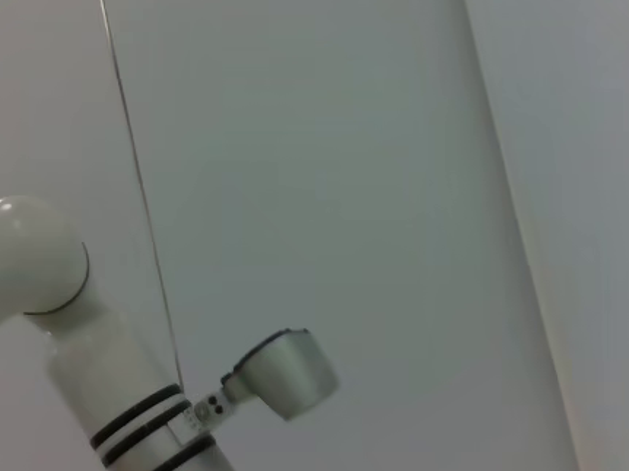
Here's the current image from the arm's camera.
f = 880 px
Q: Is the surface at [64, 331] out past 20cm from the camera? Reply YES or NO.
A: YES.
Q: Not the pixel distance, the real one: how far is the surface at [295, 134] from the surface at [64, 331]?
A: Approximately 46.3cm.
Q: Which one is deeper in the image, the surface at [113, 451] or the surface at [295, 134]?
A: The surface at [295, 134].
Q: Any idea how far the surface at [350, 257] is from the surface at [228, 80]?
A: Approximately 22.7cm.
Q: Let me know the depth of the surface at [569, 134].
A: Approximately 89.6cm.
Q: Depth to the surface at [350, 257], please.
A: Approximately 94.4cm.
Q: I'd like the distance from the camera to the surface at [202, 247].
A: Approximately 90.7cm.
